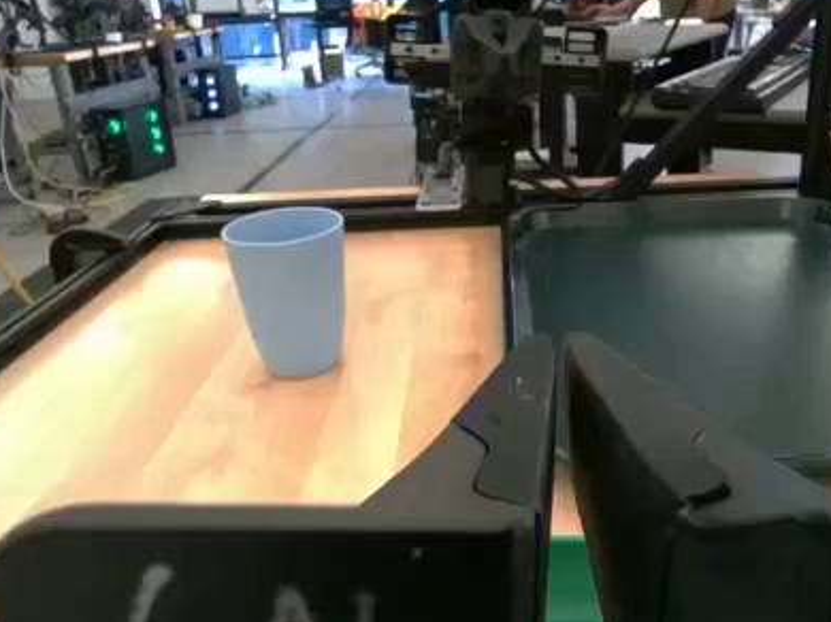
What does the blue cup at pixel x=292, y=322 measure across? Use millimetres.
67
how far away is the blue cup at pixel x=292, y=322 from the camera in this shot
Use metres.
0.457
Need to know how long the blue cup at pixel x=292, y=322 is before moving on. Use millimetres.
116
